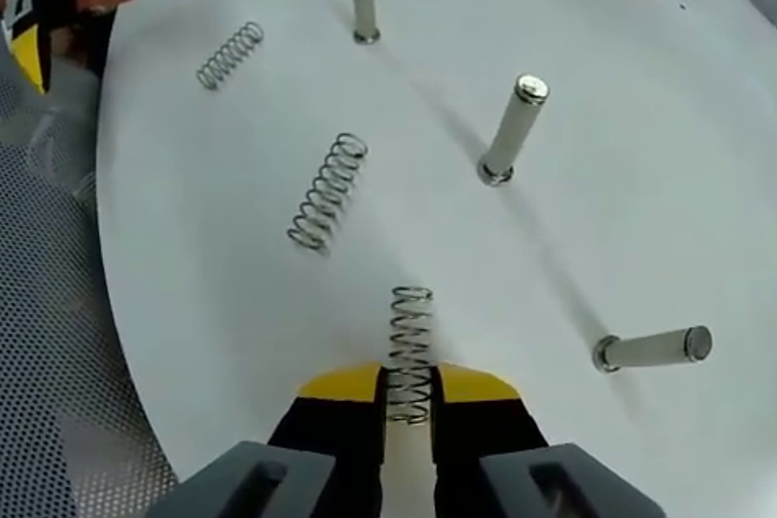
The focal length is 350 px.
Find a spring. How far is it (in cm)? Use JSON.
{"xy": [409, 351], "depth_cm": 12.5}
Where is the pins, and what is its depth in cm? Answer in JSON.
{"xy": [513, 129], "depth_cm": 11.7}
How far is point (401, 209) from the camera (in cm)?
14.7
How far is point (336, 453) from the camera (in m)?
0.061
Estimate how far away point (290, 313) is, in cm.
13.1
